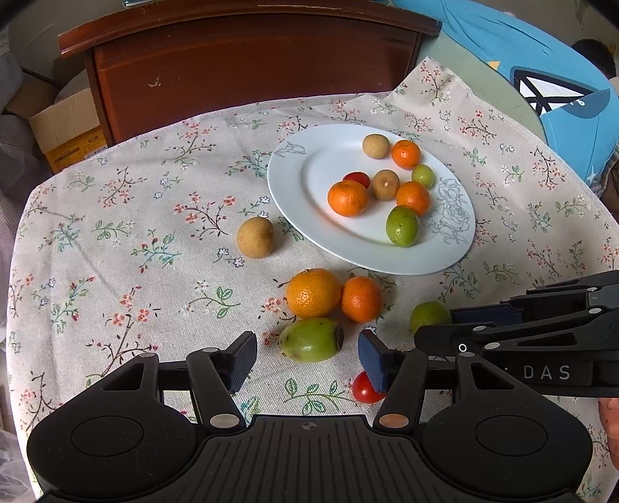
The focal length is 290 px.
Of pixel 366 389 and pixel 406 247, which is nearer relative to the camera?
pixel 366 389

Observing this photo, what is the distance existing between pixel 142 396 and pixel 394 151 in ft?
0.988

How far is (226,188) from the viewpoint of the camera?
244 millimetres

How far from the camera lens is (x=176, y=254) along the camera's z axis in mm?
202

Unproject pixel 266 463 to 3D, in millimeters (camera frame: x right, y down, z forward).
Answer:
(-8, 38, 46)

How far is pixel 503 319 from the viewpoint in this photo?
151 mm

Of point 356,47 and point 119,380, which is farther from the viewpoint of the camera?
point 356,47

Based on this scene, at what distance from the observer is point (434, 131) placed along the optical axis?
0.370 metres

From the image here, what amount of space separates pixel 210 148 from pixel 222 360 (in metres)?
0.252

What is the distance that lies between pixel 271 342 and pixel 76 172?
0.944ft

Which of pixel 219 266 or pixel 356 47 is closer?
pixel 219 266

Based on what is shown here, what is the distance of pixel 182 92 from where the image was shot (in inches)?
10.24

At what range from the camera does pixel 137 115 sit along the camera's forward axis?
0.251m

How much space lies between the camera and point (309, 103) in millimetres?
350

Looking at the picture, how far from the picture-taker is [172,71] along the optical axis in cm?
23.3

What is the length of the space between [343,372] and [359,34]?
1.284 ft

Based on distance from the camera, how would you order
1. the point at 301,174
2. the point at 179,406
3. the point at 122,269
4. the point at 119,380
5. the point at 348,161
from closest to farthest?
1. the point at 119,380
2. the point at 179,406
3. the point at 122,269
4. the point at 301,174
5. the point at 348,161

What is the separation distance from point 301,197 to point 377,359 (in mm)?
162

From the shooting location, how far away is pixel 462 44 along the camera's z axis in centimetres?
27.8

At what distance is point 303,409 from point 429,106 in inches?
17.48

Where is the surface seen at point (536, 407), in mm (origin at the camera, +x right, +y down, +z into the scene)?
(59, 37, 51)

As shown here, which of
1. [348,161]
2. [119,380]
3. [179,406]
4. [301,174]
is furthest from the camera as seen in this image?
[348,161]

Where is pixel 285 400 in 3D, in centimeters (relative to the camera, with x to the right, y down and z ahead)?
(-1.5, 7.8, 15.7)
